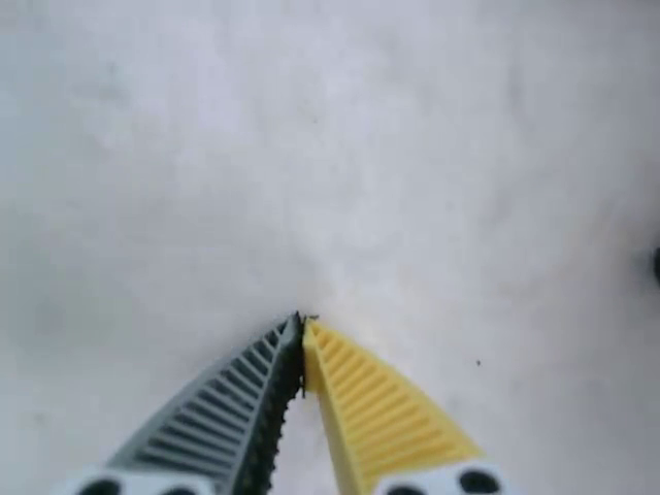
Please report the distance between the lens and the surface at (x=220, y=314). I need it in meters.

Looks like 0.123 meters.

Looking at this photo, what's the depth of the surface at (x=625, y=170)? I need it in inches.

Close to 4.4 inches.

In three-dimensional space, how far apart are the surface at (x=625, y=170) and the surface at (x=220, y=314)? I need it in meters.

It comes to 0.107 meters.

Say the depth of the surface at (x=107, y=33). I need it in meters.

The depth is 0.104 meters.

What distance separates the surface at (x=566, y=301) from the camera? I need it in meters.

Depth: 0.123 meters.

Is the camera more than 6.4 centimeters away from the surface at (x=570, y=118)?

Yes.

